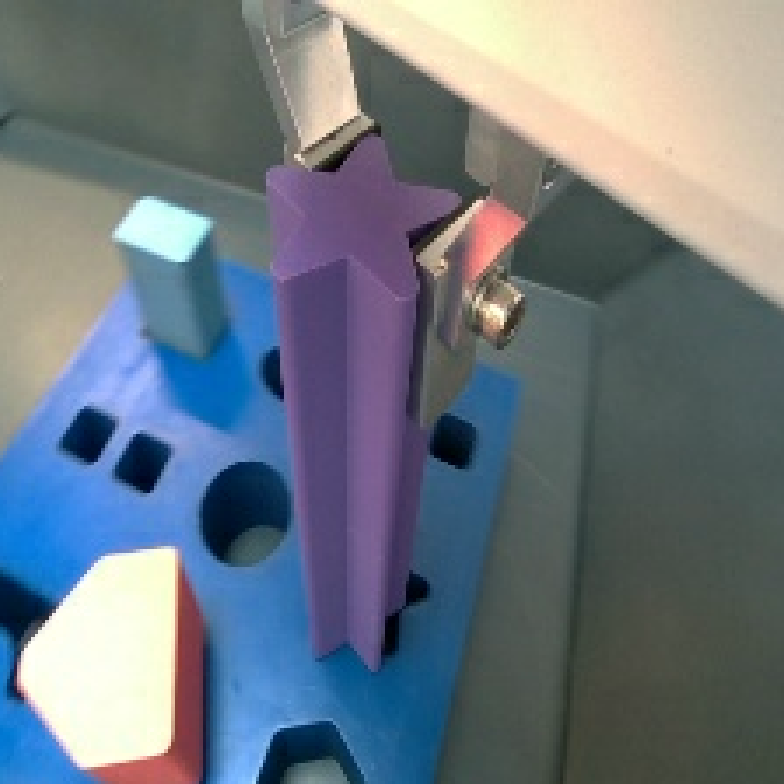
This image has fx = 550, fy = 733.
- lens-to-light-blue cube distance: 0.257 m
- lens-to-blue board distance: 0.274 m
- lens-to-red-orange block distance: 0.171 m
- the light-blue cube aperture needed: 0.040 m
